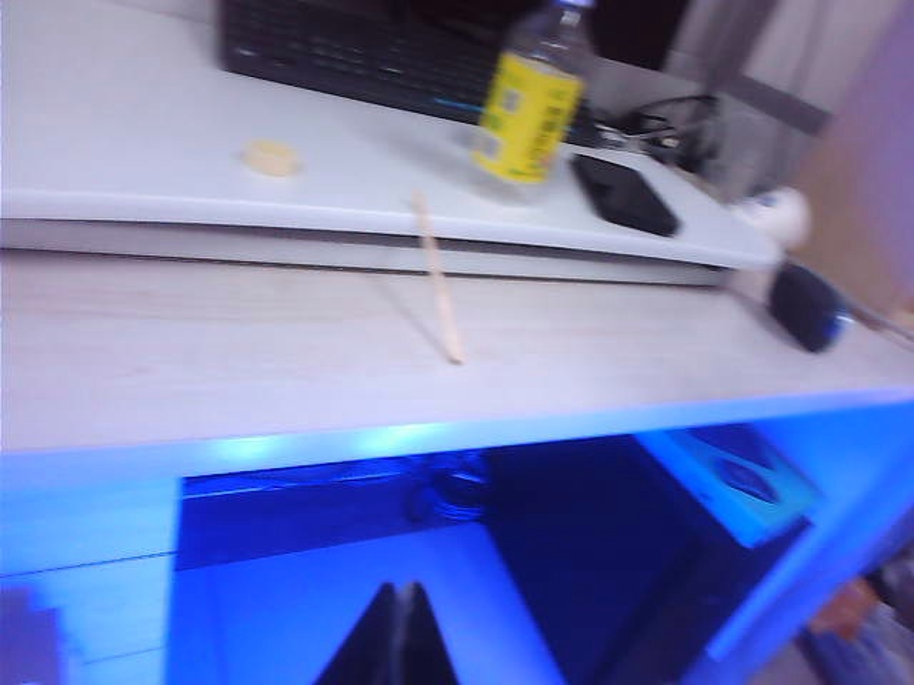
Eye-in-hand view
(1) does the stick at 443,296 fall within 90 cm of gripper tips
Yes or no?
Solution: Yes
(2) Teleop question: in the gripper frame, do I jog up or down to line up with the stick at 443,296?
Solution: Down
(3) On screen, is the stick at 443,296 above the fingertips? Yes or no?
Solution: Yes
